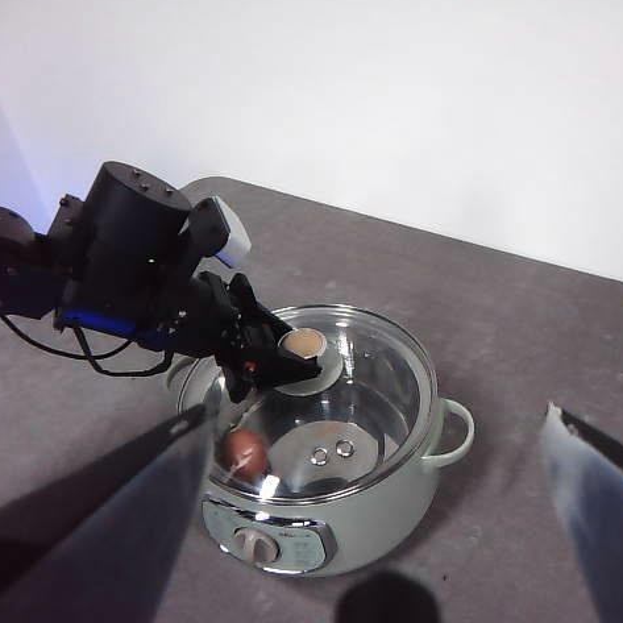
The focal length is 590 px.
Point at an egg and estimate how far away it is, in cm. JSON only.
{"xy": [246, 449], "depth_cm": 58.6}
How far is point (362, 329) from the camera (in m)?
0.611
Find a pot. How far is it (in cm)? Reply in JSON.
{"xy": [368, 524], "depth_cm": 49.6}
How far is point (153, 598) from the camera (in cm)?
9.7
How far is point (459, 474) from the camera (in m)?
0.631
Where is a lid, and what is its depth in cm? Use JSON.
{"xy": [374, 373], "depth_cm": 62.3}
